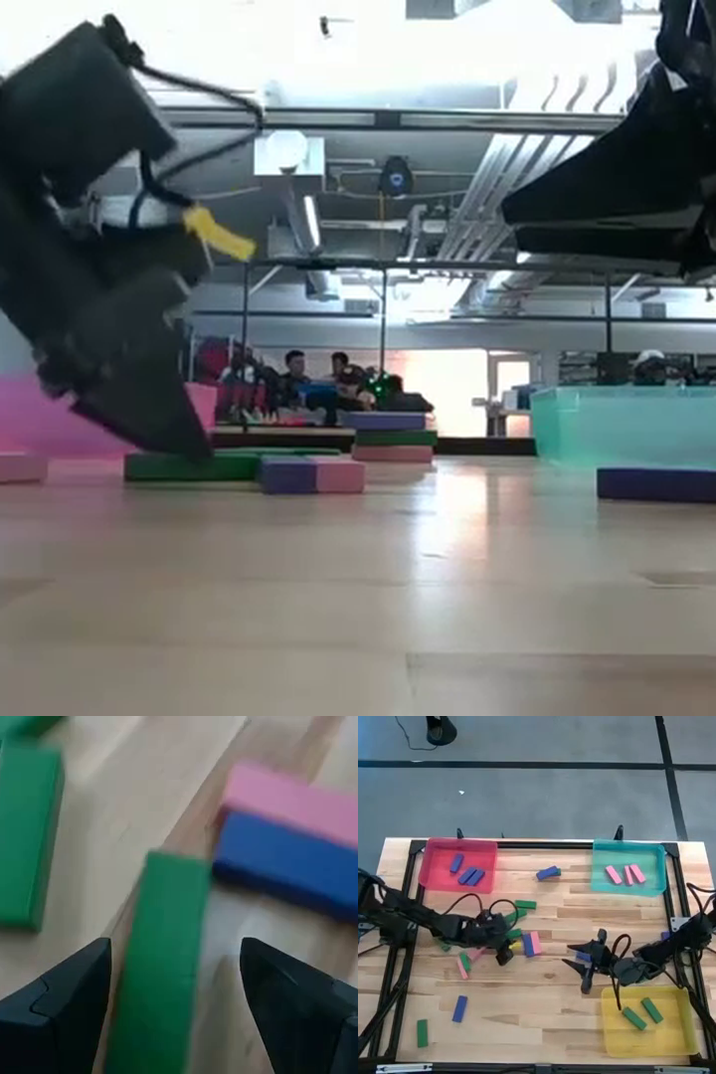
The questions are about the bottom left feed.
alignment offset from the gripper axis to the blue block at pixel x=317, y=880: right by 2.0 in / up by 0.8 in
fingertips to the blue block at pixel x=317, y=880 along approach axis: 0.6 in
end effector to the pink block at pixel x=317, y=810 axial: 1.4 in
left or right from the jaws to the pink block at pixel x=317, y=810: right
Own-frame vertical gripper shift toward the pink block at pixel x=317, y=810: up
